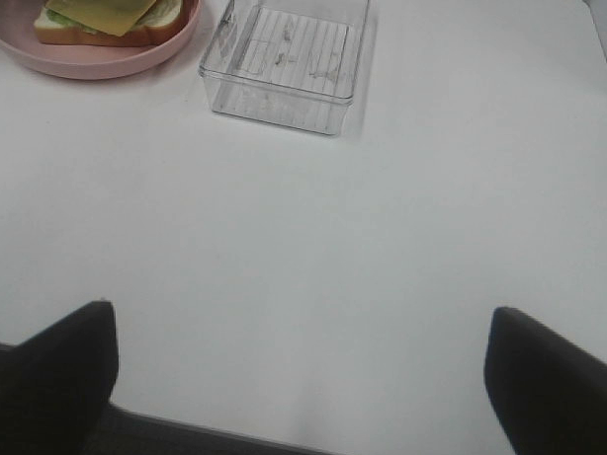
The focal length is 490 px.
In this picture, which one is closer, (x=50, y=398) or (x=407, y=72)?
(x=50, y=398)

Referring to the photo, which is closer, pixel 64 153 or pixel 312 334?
pixel 312 334

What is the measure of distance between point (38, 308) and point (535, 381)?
1.054 feet

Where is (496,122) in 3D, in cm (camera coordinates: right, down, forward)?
(18.5, -10.1, 47.3)

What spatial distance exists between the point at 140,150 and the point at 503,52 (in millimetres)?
393

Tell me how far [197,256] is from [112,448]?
0.434 feet

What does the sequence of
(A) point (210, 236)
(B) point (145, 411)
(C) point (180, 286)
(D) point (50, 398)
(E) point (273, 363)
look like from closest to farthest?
1. (D) point (50, 398)
2. (B) point (145, 411)
3. (E) point (273, 363)
4. (C) point (180, 286)
5. (A) point (210, 236)

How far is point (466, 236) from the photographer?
399 mm

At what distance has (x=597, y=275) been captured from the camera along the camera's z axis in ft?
1.285

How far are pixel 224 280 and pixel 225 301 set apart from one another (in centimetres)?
1.6

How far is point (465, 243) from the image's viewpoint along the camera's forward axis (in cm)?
39.5

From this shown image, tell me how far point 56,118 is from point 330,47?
0.886ft

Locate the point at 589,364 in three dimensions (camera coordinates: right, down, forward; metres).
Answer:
(0.053, 0.025, 0.092)

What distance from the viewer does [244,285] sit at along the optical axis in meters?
0.356

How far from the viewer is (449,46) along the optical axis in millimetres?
529

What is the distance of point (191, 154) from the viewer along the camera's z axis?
415 mm

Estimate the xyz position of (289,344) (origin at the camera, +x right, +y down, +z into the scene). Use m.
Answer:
(-0.010, 0.079, 0.337)

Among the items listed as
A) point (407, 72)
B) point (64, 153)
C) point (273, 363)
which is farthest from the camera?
point (407, 72)

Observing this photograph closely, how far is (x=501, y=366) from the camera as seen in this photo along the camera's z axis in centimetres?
11.5

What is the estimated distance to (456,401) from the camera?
12.94 inches

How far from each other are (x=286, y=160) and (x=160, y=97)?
0.132m

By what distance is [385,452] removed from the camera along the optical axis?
1.010 ft

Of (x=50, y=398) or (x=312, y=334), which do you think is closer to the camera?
(x=50, y=398)
